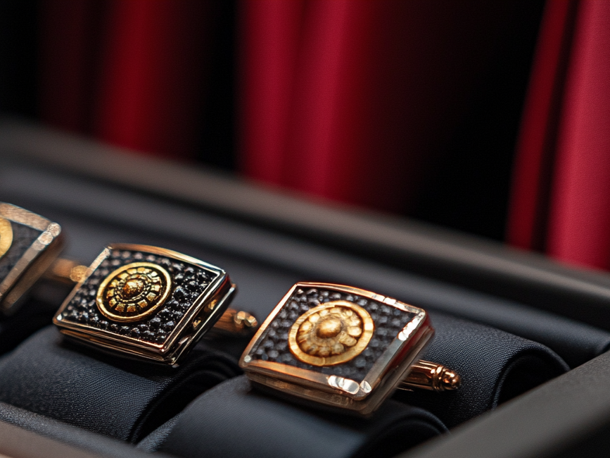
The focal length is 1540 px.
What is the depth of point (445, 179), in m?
0.22
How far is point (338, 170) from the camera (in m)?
0.23
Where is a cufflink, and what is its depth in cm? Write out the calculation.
Pixel: (343, 348)
Edges: (249, 344), (458, 377)
Span in pixels = √((458 - 249)² + (377 - 344)²) = 212 px
Actual span ≈ 2.2 cm
Distance = focal length × actual span / span in pixels = 1540 × 2.2 / 212 = 16.0 cm
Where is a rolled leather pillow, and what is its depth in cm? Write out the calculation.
Pixel: (288, 437)
Edges: (142, 442), (443, 431)
Span in pixels = √((443 - 142)² + (442 - 431)²) = 301 px
Actual span ≈ 3.2 cm
Distance = focal length × actual span / span in pixels = 1540 × 3.2 / 301 = 16.4 cm
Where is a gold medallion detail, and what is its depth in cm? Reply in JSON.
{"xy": [331, 334], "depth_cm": 16.4}
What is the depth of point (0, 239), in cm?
19.7
